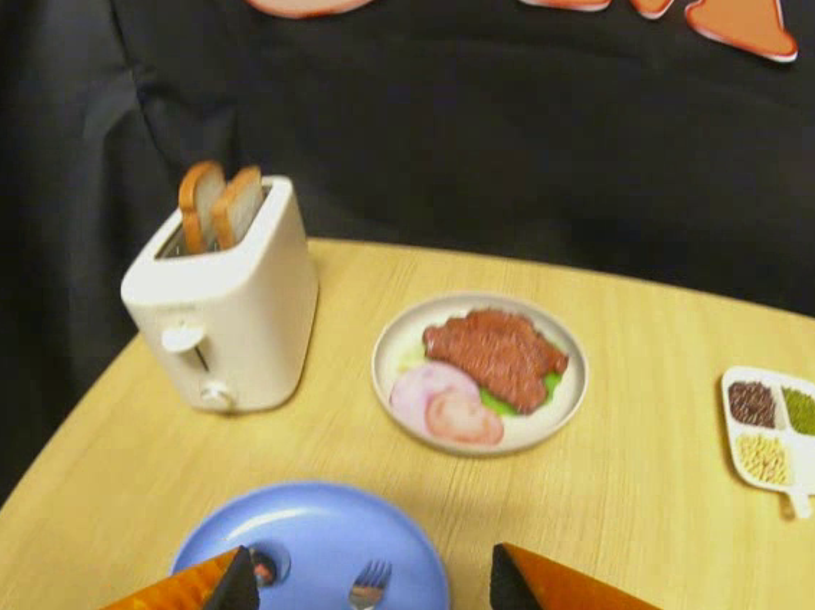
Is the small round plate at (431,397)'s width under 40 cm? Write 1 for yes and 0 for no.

1

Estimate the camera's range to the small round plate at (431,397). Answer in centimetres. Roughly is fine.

The depth is 42 cm.

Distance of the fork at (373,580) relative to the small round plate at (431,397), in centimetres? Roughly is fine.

That's roughly 19 cm.

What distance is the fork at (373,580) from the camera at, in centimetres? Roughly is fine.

It's about 30 cm away.

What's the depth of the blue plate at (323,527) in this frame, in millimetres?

336 mm, roughly.

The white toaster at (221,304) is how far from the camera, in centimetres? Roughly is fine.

The camera is 33 cm from the white toaster at (221,304).

